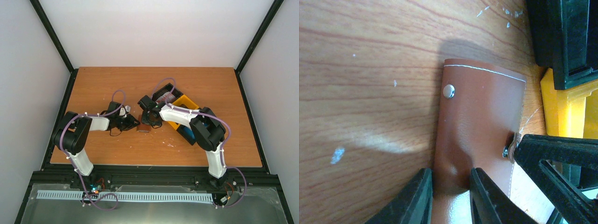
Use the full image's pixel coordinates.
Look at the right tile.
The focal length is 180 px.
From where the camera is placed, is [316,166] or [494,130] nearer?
[316,166]

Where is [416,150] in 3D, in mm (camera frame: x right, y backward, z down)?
(-15, -87, 18)

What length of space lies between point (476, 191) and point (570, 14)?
14.2cm

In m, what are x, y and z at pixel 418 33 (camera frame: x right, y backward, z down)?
(-0.012, -0.077, -0.033)

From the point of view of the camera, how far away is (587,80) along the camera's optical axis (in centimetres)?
15.3

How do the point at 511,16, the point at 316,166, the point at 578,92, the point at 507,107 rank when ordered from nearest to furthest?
the point at 316,166 → the point at 507,107 → the point at 511,16 → the point at 578,92

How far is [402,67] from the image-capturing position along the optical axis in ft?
0.246

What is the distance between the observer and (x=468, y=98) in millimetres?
85

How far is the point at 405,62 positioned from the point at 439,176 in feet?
0.180

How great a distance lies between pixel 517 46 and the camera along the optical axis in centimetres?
14.6

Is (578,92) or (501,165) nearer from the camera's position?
(501,165)

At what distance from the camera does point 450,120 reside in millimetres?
84

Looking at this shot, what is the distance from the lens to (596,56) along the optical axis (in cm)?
14.4

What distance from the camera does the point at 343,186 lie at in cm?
6.5

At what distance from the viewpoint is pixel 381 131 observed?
0.072 m

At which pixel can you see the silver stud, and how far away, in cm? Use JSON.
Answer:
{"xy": [448, 91], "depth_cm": 8.3}

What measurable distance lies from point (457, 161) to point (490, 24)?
86mm

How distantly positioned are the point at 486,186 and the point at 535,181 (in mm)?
50
